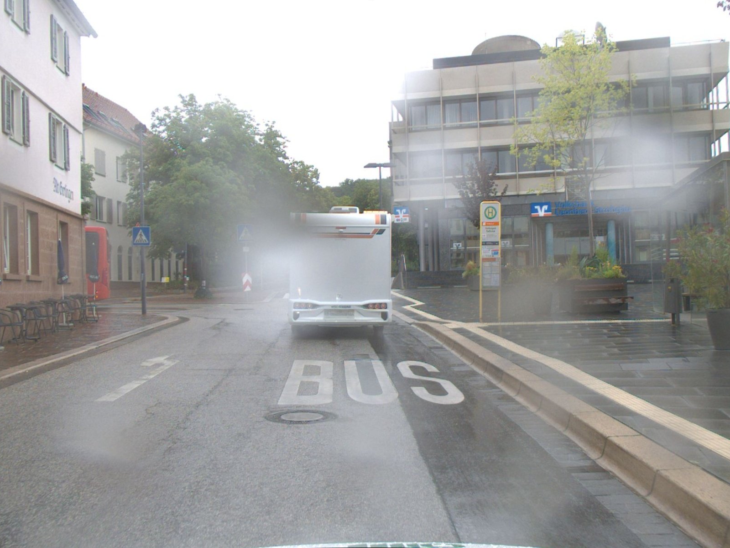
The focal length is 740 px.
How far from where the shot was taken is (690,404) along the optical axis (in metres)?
7.27

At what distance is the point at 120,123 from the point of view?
55.9 metres

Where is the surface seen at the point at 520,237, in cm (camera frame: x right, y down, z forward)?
(973, -217, 4616)

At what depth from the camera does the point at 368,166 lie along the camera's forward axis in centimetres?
3421

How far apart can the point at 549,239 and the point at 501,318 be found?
27622 millimetres

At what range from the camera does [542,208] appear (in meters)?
45.8

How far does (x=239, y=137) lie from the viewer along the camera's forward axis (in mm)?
51386

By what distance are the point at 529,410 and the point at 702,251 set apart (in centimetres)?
425

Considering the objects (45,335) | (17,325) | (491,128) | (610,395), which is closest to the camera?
(610,395)

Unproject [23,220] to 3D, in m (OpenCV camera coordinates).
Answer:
(-7.85, -1.17, 16.96)

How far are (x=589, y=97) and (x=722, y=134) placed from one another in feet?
117

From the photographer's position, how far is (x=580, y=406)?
24.4ft

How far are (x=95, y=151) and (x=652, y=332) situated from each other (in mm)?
43799

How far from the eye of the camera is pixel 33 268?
1807 centimetres

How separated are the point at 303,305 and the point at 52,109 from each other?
9347 millimetres

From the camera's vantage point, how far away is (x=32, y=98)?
710 inches

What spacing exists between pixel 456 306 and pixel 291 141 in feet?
119

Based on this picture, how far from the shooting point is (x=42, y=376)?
34.2 ft

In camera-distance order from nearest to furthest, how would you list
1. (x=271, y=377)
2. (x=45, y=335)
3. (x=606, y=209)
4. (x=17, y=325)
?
(x=271, y=377) < (x=17, y=325) < (x=45, y=335) < (x=606, y=209)

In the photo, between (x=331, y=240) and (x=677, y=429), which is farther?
(x=331, y=240)

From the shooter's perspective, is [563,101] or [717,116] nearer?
[563,101]

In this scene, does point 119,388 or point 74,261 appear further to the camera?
point 74,261

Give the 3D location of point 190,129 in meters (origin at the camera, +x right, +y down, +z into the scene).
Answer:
(-11.10, -8.76, 46.97)
